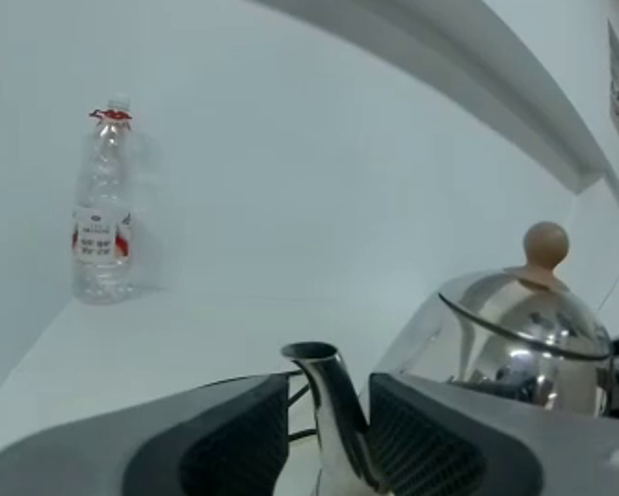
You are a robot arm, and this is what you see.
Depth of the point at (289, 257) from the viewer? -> 54.7 centimeters
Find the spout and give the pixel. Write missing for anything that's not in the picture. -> (341, 413)
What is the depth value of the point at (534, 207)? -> 82.4 centimeters
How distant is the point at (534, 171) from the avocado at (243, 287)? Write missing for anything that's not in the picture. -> missing
